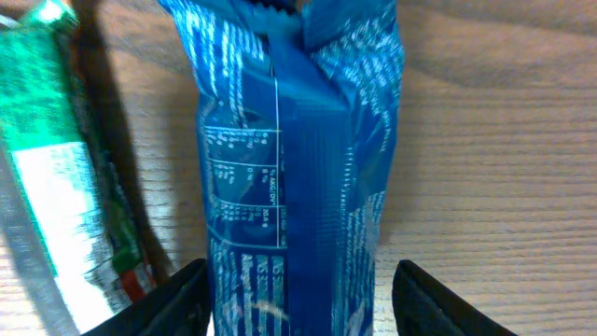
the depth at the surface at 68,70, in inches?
2.9
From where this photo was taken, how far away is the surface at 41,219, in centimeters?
7.3
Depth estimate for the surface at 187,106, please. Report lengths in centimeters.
9.2
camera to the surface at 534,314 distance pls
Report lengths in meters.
0.121
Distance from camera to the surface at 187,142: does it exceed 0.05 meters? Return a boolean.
true
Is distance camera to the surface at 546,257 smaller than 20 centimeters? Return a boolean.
true
